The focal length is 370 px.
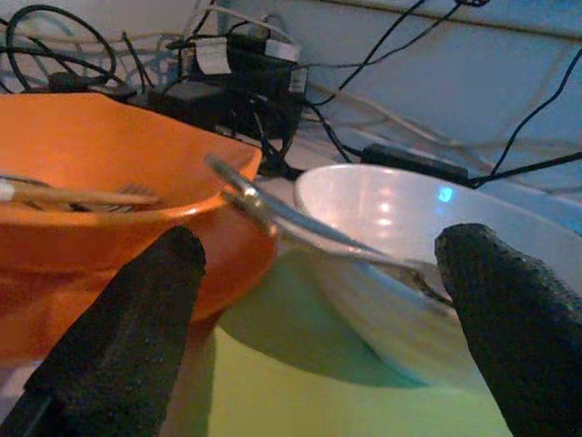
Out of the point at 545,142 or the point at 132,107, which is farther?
the point at 545,142

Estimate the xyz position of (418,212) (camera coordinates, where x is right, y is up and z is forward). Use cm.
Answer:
(7.7, 0.3, 22.5)

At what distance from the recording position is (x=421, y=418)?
14.1 centimetres

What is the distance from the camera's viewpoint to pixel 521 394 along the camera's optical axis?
6.6 cm

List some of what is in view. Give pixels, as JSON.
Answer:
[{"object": "big orange plastic bowl", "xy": [101, 174]}, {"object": "metal spoon", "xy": [300, 232]}]

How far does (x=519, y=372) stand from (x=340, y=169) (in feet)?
0.519

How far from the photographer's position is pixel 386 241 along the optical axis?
0.215 meters

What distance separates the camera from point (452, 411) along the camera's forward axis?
148mm

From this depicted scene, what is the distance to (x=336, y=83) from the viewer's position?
540 millimetres

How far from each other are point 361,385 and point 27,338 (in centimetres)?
13.2

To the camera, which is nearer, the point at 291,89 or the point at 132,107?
the point at 132,107

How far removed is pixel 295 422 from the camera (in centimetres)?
12.8

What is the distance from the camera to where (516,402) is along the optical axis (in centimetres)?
6.7

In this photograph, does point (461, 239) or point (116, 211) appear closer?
point (461, 239)

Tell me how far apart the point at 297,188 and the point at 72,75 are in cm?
36.2

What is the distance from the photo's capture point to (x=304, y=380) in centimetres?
14.5

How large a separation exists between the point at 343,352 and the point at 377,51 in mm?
445

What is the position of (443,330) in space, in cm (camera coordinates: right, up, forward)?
(4.3, -3.2, 10.4)
